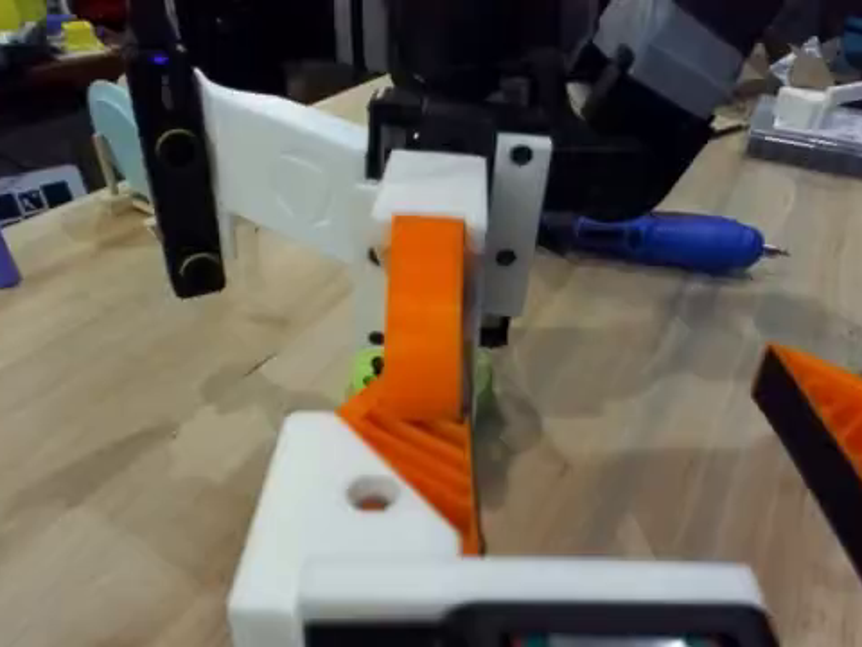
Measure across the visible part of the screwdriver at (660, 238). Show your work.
Real span ≈ 4.4 cm
Endpoints: (658, 265), (663, 213)
Apparent span = √((663 - 658)² + (265 - 213)²) = 52 px
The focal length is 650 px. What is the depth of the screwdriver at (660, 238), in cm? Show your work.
Distance = focal length · real span / apparent span = 650 · 4.4 / 52 = 55.0 cm
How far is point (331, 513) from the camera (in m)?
0.101
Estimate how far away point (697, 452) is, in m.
0.398
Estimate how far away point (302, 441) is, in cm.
11.6
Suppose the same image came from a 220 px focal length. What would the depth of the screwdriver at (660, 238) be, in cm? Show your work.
Distance = focal length · real span / apparent span = 220 · 4.4 / 52 = 18.6 cm
